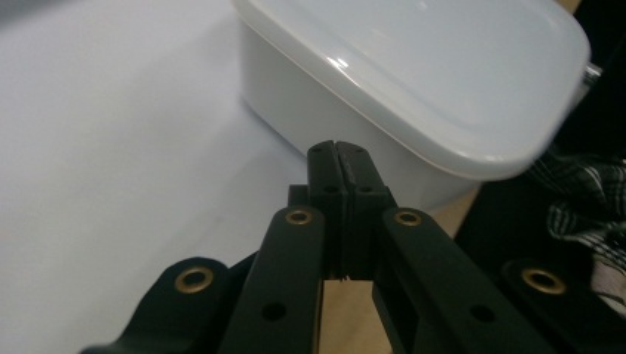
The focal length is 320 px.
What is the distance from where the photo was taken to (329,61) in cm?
10.3

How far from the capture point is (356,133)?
0.370ft

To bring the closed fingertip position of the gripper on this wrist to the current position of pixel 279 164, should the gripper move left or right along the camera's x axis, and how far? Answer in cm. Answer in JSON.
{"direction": "left", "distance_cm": 2.6}

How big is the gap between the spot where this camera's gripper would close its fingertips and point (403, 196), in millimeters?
30

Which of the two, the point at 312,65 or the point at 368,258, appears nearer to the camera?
the point at 368,258

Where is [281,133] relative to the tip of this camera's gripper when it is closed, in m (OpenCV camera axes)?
(-0.026, -0.023, 0.046)

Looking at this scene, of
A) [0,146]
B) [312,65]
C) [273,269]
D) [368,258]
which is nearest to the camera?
[273,269]

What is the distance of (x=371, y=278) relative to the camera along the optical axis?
0.086 meters

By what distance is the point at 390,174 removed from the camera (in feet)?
0.381

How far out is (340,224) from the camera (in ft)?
0.280

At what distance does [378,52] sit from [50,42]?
0.165m

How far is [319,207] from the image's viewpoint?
0.086m

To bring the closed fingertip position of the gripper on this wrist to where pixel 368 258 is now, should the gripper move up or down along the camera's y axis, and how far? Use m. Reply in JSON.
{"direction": "down", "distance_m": 0.020}

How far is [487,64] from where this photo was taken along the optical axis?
101mm

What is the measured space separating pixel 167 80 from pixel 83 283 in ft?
0.331

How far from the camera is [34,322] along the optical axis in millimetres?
106

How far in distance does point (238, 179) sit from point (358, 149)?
5.9 centimetres

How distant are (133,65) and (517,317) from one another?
186 mm

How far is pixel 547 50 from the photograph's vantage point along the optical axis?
0.112 meters

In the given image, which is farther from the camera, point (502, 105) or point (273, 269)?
point (502, 105)

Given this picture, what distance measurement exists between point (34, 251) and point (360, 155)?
123 mm

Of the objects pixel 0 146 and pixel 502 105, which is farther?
pixel 0 146

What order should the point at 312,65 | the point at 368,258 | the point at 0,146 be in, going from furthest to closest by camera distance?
the point at 0,146 → the point at 312,65 → the point at 368,258

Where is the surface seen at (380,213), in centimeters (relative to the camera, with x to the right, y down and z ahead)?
(1.7, 0.9, 8.4)

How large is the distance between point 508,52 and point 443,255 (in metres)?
0.082

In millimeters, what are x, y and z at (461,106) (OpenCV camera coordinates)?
(48, -23, 104)

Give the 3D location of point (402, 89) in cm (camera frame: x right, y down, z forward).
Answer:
(2.9, -2.8, 10.3)
